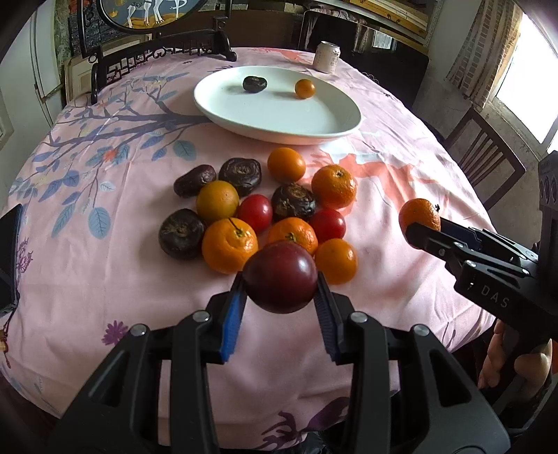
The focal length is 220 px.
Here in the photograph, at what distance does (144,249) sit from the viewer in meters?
0.156

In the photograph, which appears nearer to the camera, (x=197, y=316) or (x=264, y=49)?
(x=197, y=316)

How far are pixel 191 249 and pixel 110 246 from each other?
0.088 m

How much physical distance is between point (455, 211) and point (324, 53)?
0.491 metres

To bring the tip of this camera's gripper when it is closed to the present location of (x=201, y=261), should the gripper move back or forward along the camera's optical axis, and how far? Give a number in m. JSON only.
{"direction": "forward", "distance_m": 0.029}

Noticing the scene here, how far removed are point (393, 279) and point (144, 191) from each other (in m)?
0.259

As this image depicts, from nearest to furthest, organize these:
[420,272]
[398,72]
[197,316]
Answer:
1. [197,316]
2. [420,272]
3. [398,72]

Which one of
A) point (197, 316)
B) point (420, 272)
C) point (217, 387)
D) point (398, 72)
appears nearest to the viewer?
point (197, 316)

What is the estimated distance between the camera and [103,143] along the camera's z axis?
218 mm

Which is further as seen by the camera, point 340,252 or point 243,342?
point 340,252

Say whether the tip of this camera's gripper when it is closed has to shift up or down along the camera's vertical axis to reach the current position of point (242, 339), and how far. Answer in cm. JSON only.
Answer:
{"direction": "down", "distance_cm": 4.6}

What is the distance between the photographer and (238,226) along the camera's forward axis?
5.69 inches

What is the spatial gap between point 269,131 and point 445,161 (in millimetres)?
354

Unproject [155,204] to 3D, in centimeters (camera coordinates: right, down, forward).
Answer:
(-11.8, -1.7, 18.1)

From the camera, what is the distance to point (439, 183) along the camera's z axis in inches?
10.47

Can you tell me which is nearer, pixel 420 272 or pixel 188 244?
pixel 188 244

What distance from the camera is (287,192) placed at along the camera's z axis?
0.188 metres

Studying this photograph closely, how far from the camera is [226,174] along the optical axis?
0.189 metres

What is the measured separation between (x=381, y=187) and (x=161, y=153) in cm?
27.1

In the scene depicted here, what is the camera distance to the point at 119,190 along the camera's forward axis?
0.594 ft

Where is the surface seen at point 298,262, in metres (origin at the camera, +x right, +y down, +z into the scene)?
(0.009, 0.019, 0.101)

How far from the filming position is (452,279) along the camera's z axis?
0.179 meters

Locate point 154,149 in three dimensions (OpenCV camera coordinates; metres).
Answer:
(-0.152, -0.088, 0.220)

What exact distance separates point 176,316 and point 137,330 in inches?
3.12

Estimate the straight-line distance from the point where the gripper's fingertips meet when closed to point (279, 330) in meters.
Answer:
0.043

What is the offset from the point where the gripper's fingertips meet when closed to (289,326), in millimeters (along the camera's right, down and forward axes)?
(8, 41, 12)

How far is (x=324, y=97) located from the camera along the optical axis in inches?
13.24
